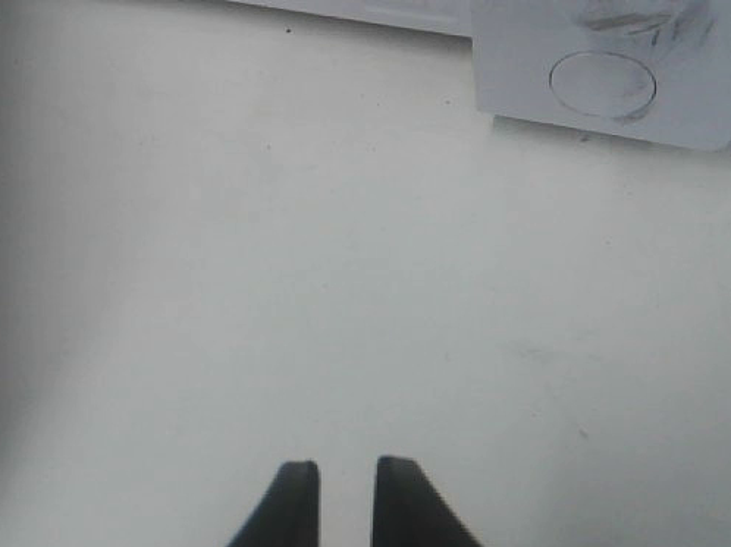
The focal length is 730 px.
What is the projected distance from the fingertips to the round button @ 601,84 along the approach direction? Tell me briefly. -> I'd say 17.0 cm.
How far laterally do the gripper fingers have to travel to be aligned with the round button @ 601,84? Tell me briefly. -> It's 9.5 cm to the right.
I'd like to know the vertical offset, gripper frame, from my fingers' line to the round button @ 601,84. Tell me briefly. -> Roughly 5.8 cm up.
